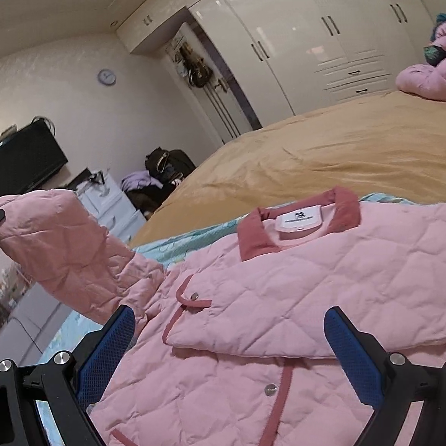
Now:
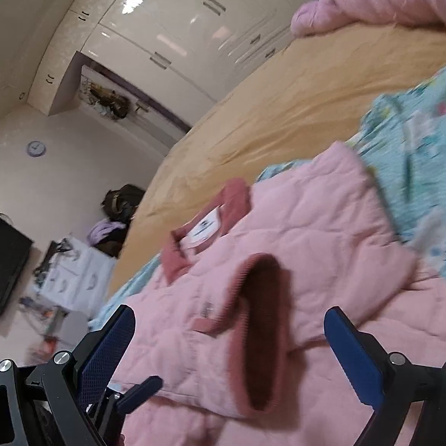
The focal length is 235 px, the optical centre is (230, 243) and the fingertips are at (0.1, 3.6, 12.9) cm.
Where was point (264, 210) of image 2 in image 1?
[395, 227]
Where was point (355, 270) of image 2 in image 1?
out of view
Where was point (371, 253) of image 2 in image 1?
out of view
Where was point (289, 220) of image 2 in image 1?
[418, 244]
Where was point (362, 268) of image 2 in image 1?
out of view
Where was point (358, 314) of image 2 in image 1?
out of view
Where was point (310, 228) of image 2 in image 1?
[436, 257]
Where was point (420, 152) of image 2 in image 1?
out of view
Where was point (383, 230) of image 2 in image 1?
out of view
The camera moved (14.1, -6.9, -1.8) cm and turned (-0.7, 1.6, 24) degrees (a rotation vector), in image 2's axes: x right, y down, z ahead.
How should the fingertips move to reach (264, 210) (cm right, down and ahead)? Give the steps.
Match in image 1: (395, 227)
Lens distortion: too large to triangulate
Depth ≈ 27.8 cm
Right of the camera ≈ 4.2 cm
Down from the camera ≈ -4.0 cm
From the fingertips = (right, down, depth) - fingertips = (4.2, -4.0, 27.8) - (0.1, 3.6, 12.9) = (4.1, -7.6, 14.9) cm
Between the fingers? no
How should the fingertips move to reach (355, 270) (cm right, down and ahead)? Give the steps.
Match in image 1: out of view, so can't triangulate
Depth ≈ 17.1 cm
Right of the camera ≈ 10.3 cm
Down from the camera ≈ 2.2 cm
From the fingertips = (right, down, depth) - fingertips = (10.3, 2.2, 17.1) - (0.1, 3.6, 12.9) = (10.2, -1.4, 4.2) cm
Between the fingers? no
